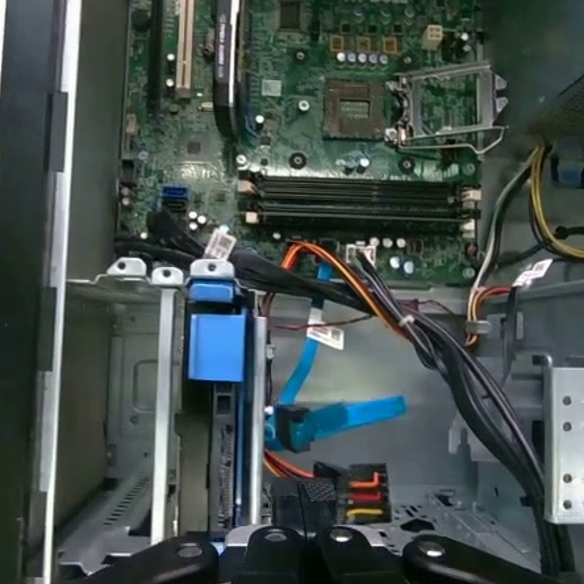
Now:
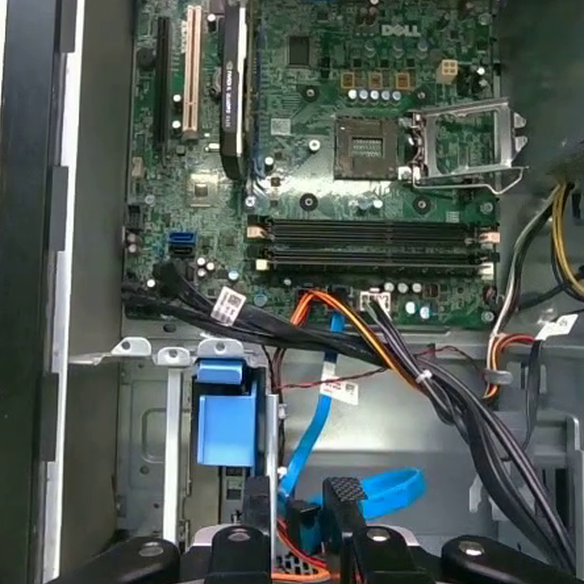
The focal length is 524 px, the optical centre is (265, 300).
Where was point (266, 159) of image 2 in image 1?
[257, 118]
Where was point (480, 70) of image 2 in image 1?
[464, 36]
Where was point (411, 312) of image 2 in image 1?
[395, 266]
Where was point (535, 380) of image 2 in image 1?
[512, 324]
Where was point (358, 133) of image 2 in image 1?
[346, 95]
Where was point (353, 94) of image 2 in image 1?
[341, 56]
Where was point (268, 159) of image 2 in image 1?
[259, 118]
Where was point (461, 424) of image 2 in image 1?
[442, 366]
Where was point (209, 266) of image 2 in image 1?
[201, 219]
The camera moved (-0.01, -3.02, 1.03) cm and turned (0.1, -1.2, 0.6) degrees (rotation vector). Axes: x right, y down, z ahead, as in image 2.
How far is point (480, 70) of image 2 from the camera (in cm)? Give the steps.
Match in image 1: (464, 36)
Lens distortion: small
Without the rotation = (464, 36) rotated by (-0.1, 1.2, -0.6) degrees = (474, 33)
Disparity in y = 33 - 70 = -37 px
Pixels from centre = 33 - 300 = -267 px
Depth = (focal length · move down - pixels from centre · move ahead) / disparity = (524 · (-3.02) - (-267) · 1.03) / (-37) = (-1582.48 - (-275.01)) / (-37) = -1307.47 / (-37) = 35.3 cm
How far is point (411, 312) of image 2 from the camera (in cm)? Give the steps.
Match in image 1: (395, 266)
Lens distortion: small
Without the rotation = (395, 266) rotated by (-0.1, 1.2, -0.6) degrees = (406, 265)
Disparity in y = 265 - 312 = -47 px
Pixels from centre = 265 - 300 = -35 px
Depth = (focal length · move down - pixels from centre · move ahead) / disparity = (524 · (-3.02) - (-35) · 1.03) / (-47) = (-1582.48 - (-36.05)) / (-47) = -1546.43 / (-47) = 32.9 cm
